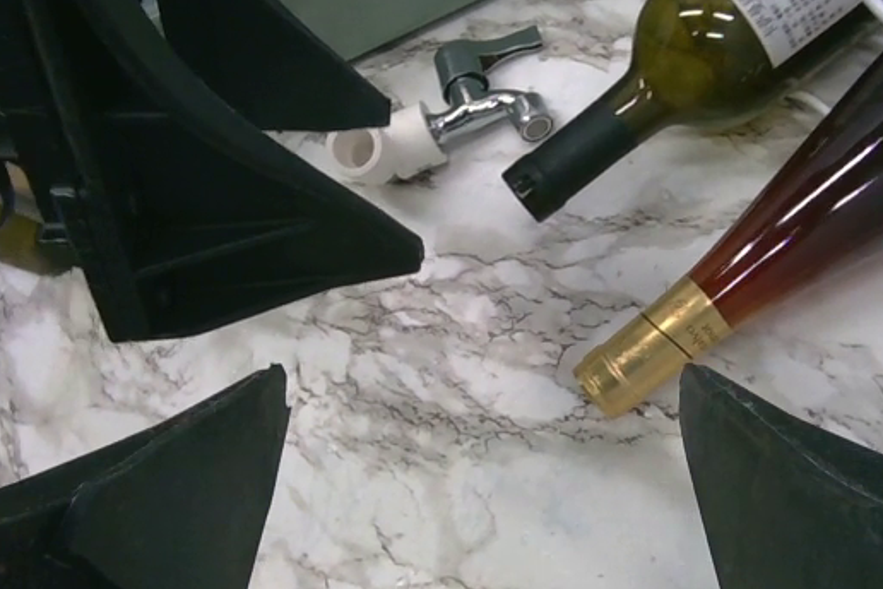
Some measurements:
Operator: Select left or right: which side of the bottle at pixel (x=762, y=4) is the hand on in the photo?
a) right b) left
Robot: b)
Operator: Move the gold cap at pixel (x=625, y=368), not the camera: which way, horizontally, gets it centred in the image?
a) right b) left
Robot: b)
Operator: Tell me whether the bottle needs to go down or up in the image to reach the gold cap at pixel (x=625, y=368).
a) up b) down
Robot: b)
